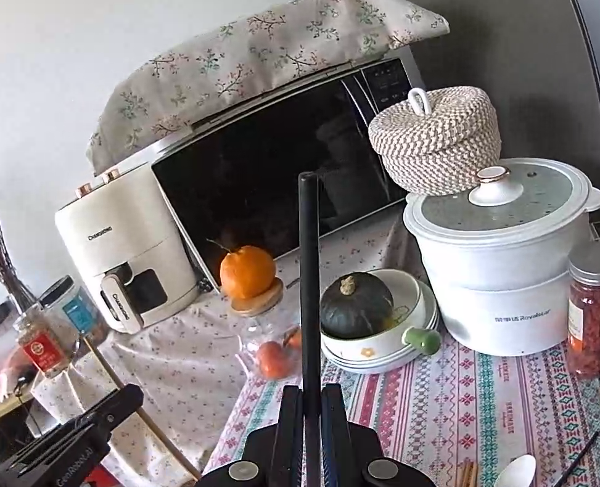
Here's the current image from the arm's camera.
Compute the depth of the spot at (128, 81) in camera coordinates. [metres] Leave out the unit.
Answer: 0.495
Compute the depth of the spot at (544, 469) in camera coordinates. [metres] Leave out the unit.
Answer: 0.254
Compute the depth of the spot at (598, 231) in camera coordinates. [metres] Leave out the unit.
Answer: 0.361
